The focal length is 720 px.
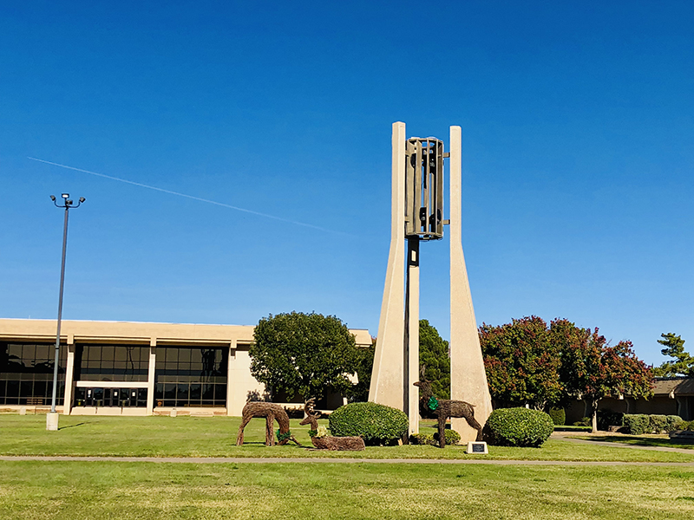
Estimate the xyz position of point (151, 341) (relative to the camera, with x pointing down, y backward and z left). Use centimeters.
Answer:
(713, -6303, 1720)

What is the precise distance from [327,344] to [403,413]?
32022 mm

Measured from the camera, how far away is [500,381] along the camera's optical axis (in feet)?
143

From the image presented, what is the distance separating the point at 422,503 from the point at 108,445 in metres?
14.4

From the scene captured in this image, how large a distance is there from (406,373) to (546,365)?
18.4 m

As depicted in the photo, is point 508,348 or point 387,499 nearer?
point 387,499

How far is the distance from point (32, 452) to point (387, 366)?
12.6 meters

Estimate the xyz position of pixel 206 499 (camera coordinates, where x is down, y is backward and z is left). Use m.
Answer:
(3.99, -11.94, 2.35)

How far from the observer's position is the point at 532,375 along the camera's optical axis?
4338 cm

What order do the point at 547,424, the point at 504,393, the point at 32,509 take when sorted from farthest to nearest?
the point at 504,393 > the point at 547,424 > the point at 32,509

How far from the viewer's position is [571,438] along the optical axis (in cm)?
3497

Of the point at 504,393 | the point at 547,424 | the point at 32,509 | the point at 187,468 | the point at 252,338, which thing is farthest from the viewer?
the point at 252,338

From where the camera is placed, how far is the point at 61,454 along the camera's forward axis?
1959 cm

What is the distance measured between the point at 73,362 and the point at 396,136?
45181 millimetres

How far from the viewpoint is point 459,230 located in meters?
28.3

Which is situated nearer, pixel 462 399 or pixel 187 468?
pixel 187 468

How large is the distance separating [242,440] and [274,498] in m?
11.6

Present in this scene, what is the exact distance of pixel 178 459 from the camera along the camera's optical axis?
18594 mm

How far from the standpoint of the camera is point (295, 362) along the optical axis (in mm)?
56688

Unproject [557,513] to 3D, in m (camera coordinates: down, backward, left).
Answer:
(3.97, -11.23, -3.29)

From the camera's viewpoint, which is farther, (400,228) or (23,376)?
(23,376)

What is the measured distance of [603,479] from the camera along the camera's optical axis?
15664mm

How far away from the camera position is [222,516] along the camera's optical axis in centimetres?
1057
